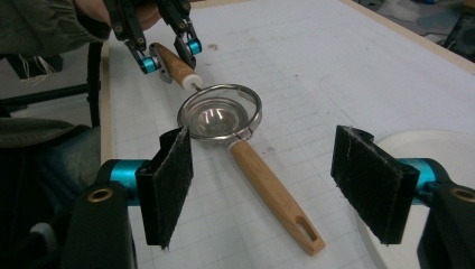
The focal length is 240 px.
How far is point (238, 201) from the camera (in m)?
0.226
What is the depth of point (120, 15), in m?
0.239
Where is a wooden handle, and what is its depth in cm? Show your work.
Pixel: (278, 198)
Endpoints: (235, 145), (319, 250)
Size in the image = √((319 − 235)² + (250 − 145)²) = 134 px
Real size ≈ 11.7 cm
Distance = focal length × real size ÷ size in the image = 240 × 11.7 ÷ 134 = 21.0 cm
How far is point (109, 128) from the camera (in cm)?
29.2
